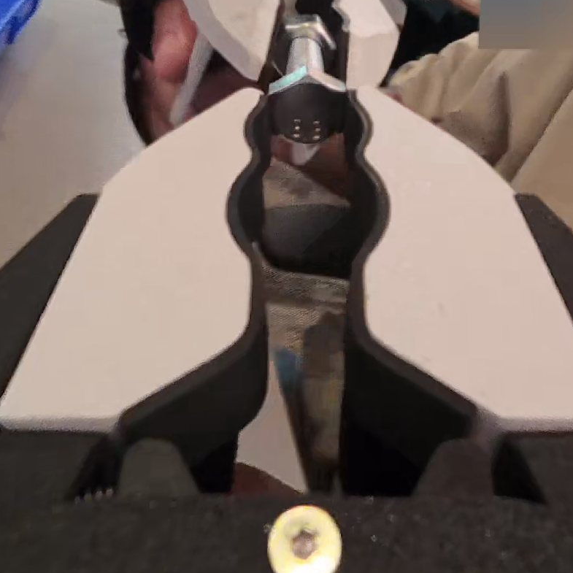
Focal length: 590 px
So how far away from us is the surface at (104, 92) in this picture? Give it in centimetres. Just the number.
45.2
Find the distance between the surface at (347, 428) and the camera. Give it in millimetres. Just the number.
302
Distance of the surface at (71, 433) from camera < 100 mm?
Yes
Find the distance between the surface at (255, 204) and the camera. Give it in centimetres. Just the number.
10.2
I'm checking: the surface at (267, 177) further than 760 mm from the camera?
No
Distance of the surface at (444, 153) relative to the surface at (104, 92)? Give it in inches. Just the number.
16.3
